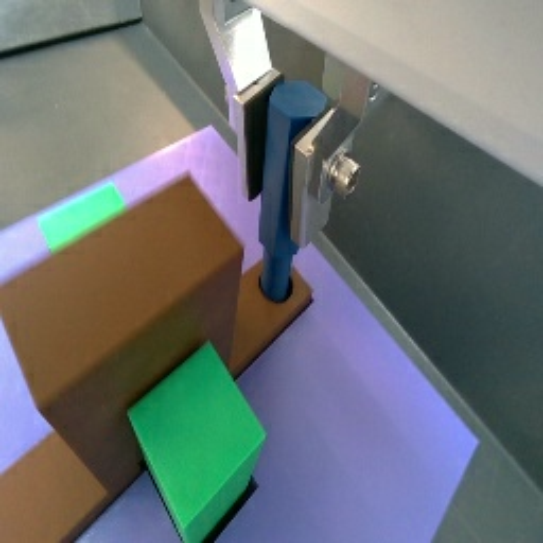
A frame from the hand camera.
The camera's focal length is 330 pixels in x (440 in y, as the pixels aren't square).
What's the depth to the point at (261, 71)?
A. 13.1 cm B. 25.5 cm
A.
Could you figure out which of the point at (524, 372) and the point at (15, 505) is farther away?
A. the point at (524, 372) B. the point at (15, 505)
A.
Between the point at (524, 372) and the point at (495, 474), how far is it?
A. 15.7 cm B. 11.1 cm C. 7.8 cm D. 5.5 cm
D.
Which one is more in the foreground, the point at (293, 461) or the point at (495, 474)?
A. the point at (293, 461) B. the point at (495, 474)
A.
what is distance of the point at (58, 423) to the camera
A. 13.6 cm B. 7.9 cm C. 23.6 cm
B.
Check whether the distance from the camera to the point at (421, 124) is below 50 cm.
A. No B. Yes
B.
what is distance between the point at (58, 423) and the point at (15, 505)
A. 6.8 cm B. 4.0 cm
A.
